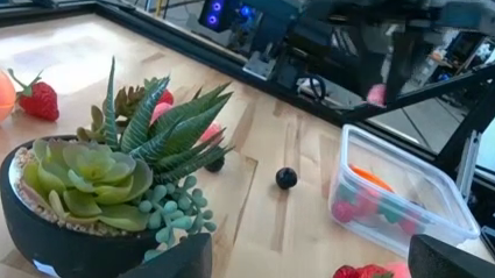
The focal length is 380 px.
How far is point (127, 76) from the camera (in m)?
0.48
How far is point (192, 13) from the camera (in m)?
2.81
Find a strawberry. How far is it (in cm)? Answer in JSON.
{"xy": [37, 97], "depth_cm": 32.9}
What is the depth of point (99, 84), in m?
0.43
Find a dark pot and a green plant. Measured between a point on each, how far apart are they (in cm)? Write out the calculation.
Dark pot: pixel (86, 257), depth ≈ 18.7 cm
Green plant: pixel (86, 180), depth ≈ 17.7 cm
Gap across the image ≈ 3.8 cm
Depth gap = 18.7 - 17.7 = 1.0 cm
Straight-line distance = √(gap across the image² + depth gap²) = √(3.8² + 1.0²) = 3.9 cm
